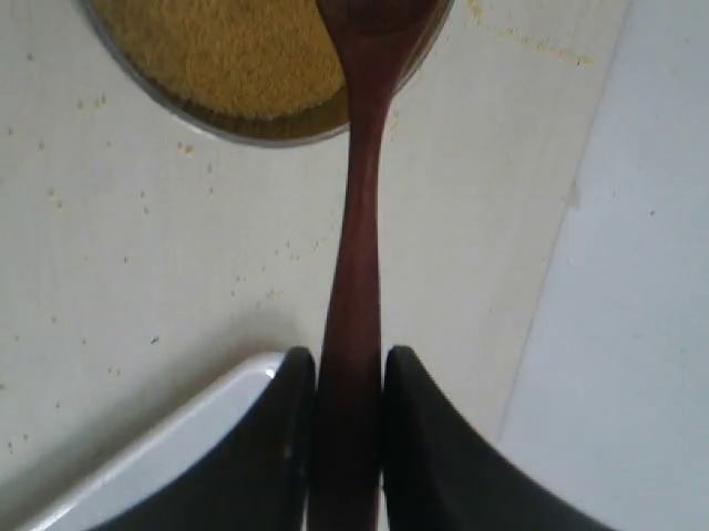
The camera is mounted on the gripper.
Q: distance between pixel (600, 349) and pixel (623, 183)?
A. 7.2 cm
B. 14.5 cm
B
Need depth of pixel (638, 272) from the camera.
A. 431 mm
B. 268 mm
A
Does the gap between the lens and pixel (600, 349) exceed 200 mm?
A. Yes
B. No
A
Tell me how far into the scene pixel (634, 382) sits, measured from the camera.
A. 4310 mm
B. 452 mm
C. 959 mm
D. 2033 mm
B
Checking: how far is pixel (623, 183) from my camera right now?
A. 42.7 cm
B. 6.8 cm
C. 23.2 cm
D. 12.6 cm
A
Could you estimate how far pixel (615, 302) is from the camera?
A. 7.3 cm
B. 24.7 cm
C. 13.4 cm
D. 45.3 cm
D
